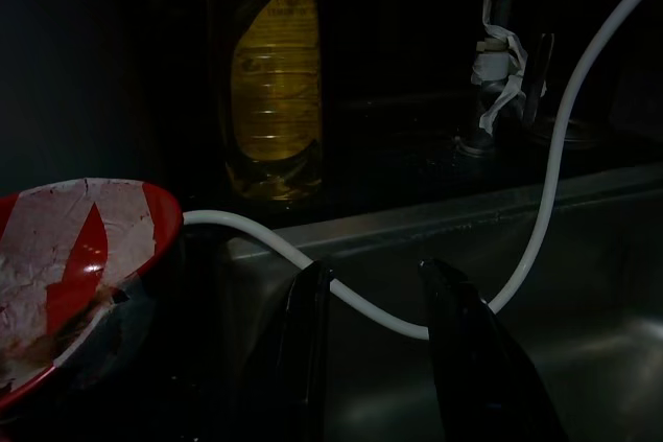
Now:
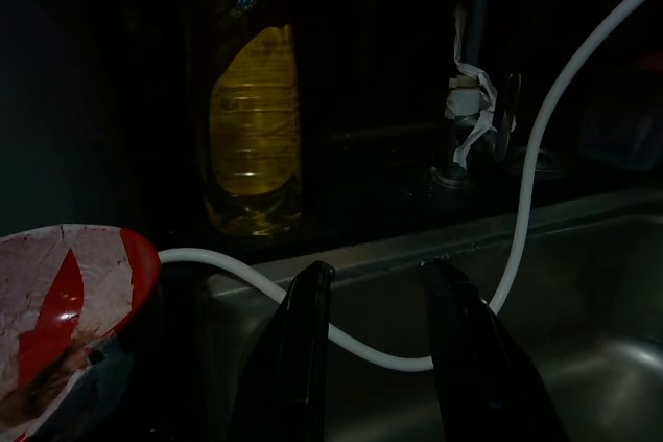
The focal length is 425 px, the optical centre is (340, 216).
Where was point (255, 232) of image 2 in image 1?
[275, 197]
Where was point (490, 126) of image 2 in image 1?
[518, 91]
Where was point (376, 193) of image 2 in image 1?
[398, 162]
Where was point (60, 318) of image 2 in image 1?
[85, 271]
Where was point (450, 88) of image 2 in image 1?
[478, 51]
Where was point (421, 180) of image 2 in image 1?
[444, 149]
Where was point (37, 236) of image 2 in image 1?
[62, 189]
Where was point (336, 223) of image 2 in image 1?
[357, 190]
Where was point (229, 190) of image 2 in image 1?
[249, 155]
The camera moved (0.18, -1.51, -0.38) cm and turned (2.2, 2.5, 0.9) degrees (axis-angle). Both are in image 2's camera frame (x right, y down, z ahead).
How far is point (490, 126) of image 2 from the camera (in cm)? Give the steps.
In image 1: (518, 91)
Lens distortion: small
Without the rotation = (518, 91) rotated by (-2.2, -2.5, -0.9) degrees = (493, 108)
Disparity in y = 108 - 126 = -18 px
Pixels from centre = 108 - 216 = -108 px
Depth = (focal length * move down - pixels from centre * move ahead) / disparity = (425 * (-1.51) - (-108) * (-0.38)) / (-18) = (-641.75 - 41.04) / (-18) = -682.79 / (-18) = 37.9 cm
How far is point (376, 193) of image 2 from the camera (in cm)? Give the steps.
In image 1: (398, 162)
Lens distortion: small
Without the rotation = (398, 162) rotated by (-2.2, -2.5, -0.9) degrees = (378, 178)
Disparity in y = 178 - 193 = -15 px
Pixels from centre = 178 - 216 = -38 px
Depth = (focal length * move down - pixels from centre * move ahead) / disparity = (425 * (-1.51) - (-38) * (-0.38)) / (-15) = (-641.75 - 14.44) / (-15) = -656.19 / (-15) = 43.7 cm
